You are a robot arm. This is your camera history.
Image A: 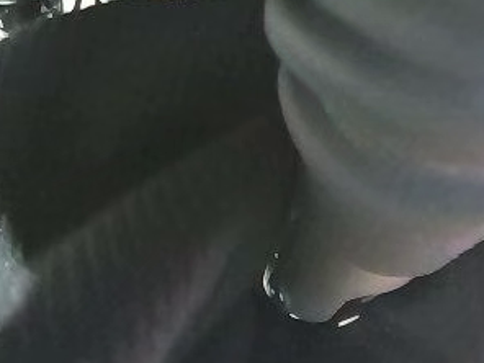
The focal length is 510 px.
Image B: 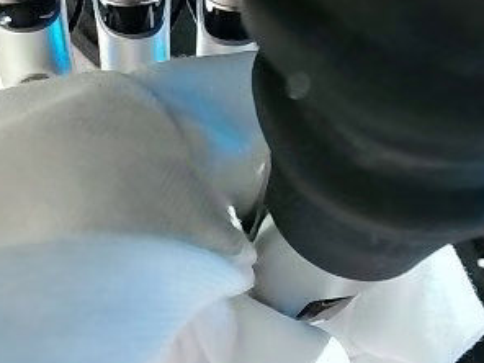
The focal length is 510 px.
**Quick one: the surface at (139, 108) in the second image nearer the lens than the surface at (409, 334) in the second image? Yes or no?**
yes

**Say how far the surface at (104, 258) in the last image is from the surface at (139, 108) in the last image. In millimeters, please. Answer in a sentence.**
The straight-line distance between the surface at (104, 258) in the last image and the surface at (139, 108) in the last image is 31 millimetres.

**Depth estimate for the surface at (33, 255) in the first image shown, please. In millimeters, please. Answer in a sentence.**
The scene depth at the surface at (33, 255) in the first image shown is 55 millimetres.

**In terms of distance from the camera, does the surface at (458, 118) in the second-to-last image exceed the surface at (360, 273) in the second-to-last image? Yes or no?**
no

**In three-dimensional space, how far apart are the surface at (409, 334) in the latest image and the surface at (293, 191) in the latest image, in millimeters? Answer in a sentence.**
A string stretched from the surface at (409, 334) in the latest image to the surface at (293, 191) in the latest image would measure 53 millimetres.

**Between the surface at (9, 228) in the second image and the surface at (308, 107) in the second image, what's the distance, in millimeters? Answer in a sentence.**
As the crow flies, the surface at (9, 228) in the second image to the surface at (308, 107) in the second image is 49 millimetres.

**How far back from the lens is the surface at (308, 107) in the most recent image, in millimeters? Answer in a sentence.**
The distance from the camera to the surface at (308, 107) in the most recent image is 71 millimetres.

